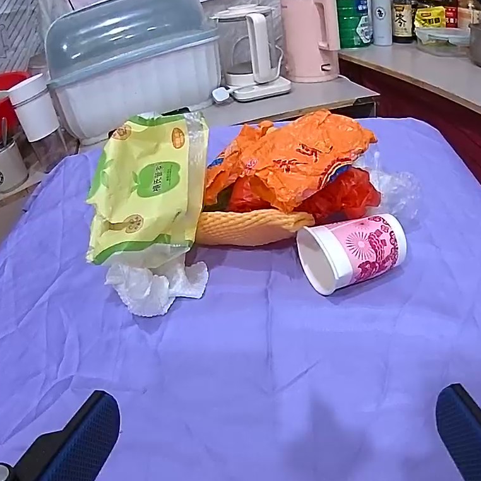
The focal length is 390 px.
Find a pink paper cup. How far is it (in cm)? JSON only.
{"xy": [353, 252], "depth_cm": 31.7}
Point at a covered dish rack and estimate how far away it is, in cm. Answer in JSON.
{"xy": [135, 56], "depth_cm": 67.1}
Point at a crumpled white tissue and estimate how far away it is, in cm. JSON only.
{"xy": [157, 286], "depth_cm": 33.6}
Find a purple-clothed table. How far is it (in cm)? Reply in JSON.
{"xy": [274, 372], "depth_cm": 29.5}
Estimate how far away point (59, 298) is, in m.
0.375
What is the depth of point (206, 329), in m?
0.330
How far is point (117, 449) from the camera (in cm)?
25.5
